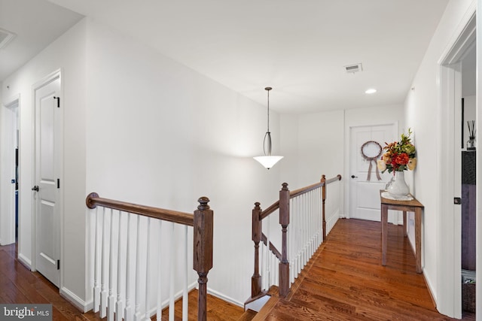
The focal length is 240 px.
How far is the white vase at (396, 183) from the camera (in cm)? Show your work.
Endpoints: (398, 171), (398, 196)
Physical span ~ 30.2 cm
Apparent span = 196 - 171 = 25 px
Depth = focal length * physical span / apparent span = 240 * 30.2 / 25 = 289.9 cm
